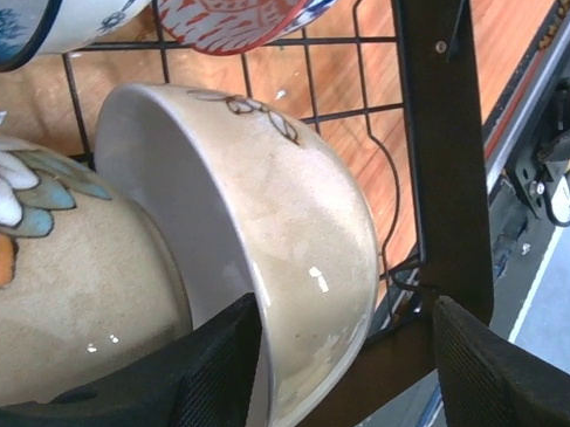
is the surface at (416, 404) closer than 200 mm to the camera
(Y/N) N
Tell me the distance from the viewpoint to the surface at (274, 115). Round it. ~14 cm
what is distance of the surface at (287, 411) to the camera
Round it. ~13 cm
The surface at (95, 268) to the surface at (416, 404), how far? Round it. ~29 cm
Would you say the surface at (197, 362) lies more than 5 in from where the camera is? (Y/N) N
